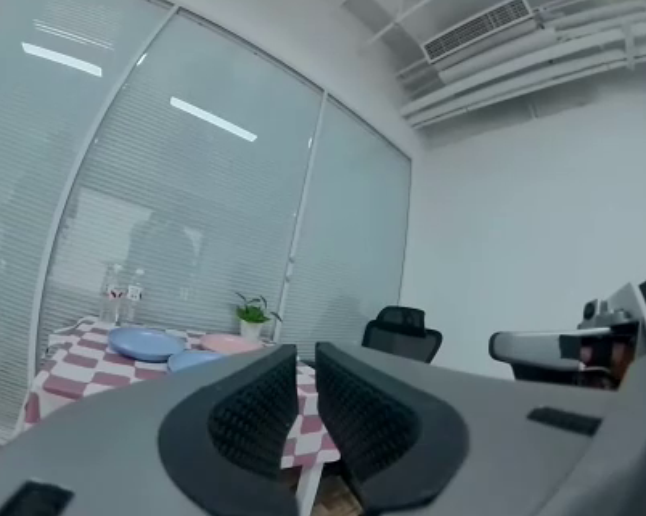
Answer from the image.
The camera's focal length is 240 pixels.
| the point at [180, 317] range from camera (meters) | 1.0 |
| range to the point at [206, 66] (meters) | 0.9 |
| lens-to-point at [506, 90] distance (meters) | 1.4 |
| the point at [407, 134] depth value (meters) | 2.1 |
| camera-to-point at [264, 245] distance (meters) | 1.2 |
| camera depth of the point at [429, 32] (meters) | 1.6 |
